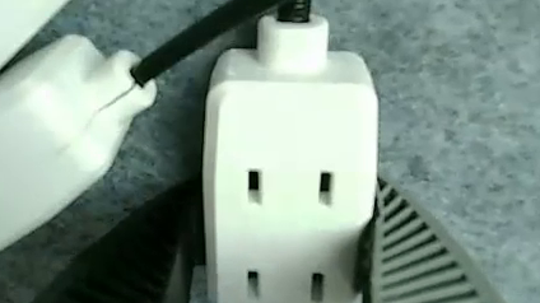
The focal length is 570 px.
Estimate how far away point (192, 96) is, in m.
0.106
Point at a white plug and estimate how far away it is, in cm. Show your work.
Location: (291, 122)
Edge pixels: (204, 164), (376, 164)
Size in pixels = 376 - 204 = 172 px
True size: about 2.8 cm
Depth = focal length * true size / size in pixels = 570 * 2.8 / 172 = 9.3 cm
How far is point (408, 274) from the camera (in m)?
0.091
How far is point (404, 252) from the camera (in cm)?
9.5
